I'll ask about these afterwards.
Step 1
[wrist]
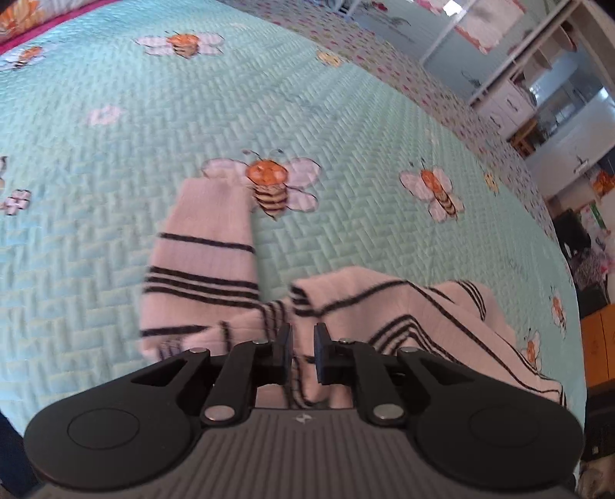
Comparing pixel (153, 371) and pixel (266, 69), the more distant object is pixel (266, 69).
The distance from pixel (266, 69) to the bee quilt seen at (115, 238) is 40.5 cm.
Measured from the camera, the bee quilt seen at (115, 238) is 20.9 cm away.
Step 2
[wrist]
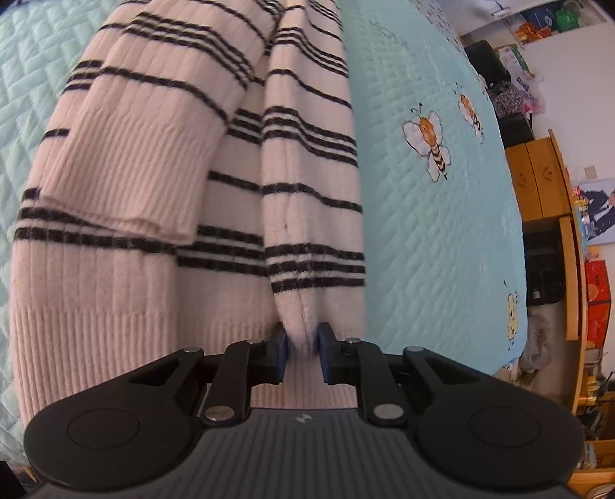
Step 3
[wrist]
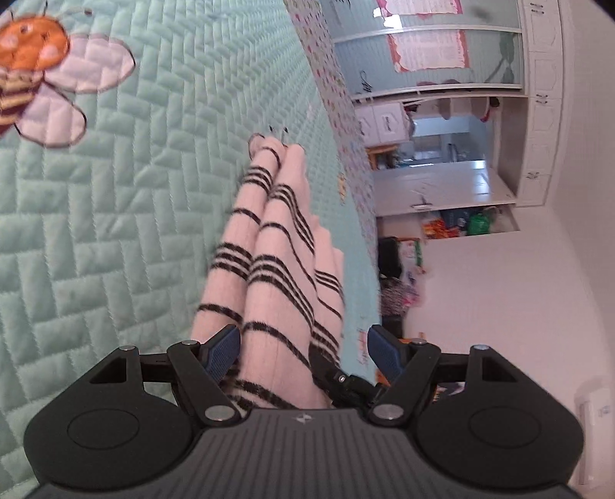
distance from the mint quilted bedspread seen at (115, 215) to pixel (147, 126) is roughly 6.4 cm
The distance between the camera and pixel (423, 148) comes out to 302.5 cm.
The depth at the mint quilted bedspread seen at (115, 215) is 12.5 cm.
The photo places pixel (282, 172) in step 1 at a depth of 32.9 cm.
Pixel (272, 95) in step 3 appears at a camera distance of 34.6 cm.
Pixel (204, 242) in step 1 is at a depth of 23.8 cm.
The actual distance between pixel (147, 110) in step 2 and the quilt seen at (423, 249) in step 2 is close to 26.1 cm.
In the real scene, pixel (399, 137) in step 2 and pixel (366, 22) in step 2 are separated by 21.4 cm, point to point.
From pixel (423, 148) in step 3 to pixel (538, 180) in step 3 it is 143.8 cm.
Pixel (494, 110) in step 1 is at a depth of 165.0 cm.
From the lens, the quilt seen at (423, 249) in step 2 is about 27.0 cm away.
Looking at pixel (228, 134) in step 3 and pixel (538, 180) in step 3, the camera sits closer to pixel (228, 134) in step 3.
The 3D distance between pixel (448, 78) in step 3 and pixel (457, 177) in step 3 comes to 124.7 cm.
